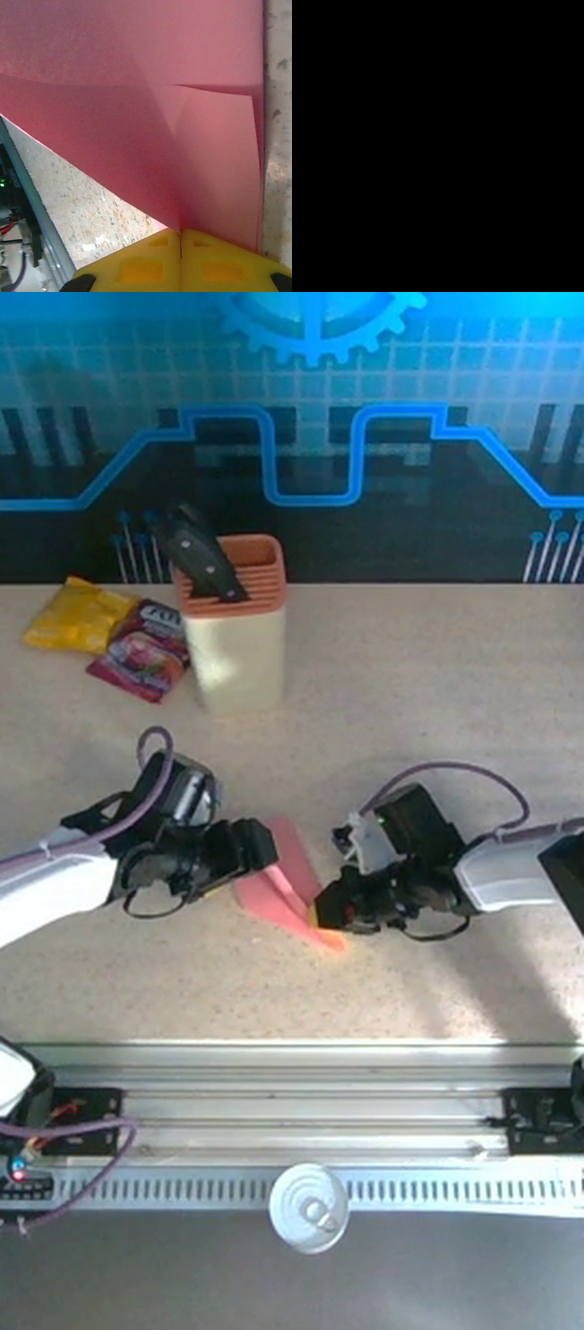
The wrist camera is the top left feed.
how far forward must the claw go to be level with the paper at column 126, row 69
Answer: 15 millimeters.
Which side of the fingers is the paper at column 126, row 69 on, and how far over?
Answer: 17 millimeters to the left.
